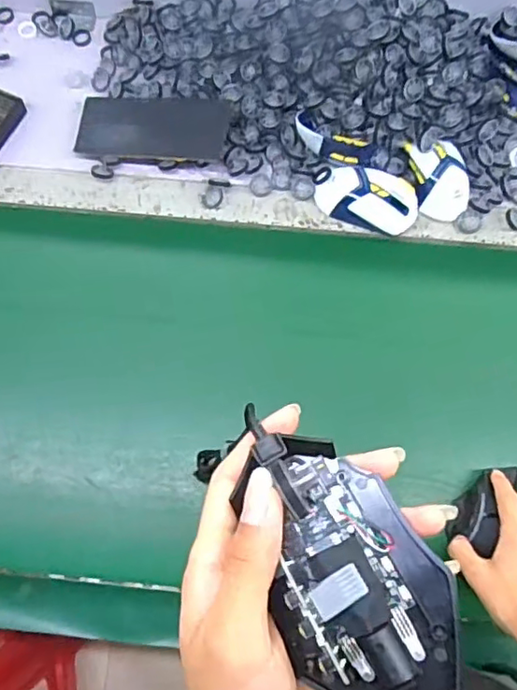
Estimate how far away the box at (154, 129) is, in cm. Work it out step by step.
Endpoints: (78, 128), (228, 131)
Real span ~ 18.1 cm
Span in pixels = sqrt((228 - 78)**2 + (131 - 128)**2) = 150 px
Focal length ~ 570 px
Depth = focal length * real span / span in pixels = 570 * 18.1 / 150 = 68.8 cm
